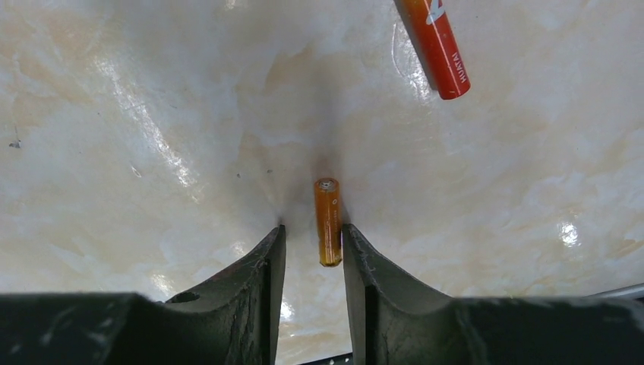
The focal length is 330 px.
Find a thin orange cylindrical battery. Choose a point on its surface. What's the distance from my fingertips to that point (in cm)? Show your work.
Where the fingertips would meet: pixel (313, 230), depth ≈ 14.9 cm
Thin orange cylindrical battery: pixel (327, 186), depth ≈ 13.5 cm
Forward = object depth - fingertip depth = 13.5 - 14.9 = -1.4 cm
Right of the fingertips ≈ 0.6 cm
Down from the fingertips ≈ -2.0 cm
Total distance = √(forward² + right² + down²) = √((-1.4)² + 0.6² + (-2.0)²) = 2.5 cm
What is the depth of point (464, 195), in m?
0.144
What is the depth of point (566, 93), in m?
0.120
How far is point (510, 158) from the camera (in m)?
0.134
